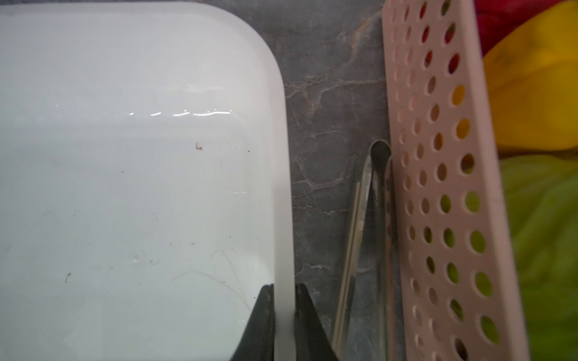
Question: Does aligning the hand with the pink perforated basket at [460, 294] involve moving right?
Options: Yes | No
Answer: Yes

